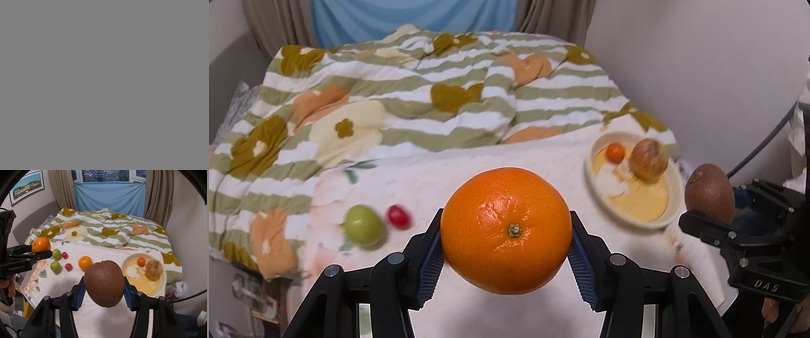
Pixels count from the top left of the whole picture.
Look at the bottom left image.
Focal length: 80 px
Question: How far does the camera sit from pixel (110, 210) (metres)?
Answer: 1.142 m

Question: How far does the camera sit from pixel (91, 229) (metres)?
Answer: 0.794 m

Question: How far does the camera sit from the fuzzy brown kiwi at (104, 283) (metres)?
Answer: 0.088 m

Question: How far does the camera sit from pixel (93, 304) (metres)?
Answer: 0.239 m

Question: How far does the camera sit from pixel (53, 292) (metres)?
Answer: 0.263 m

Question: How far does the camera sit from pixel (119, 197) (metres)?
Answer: 1.086 m

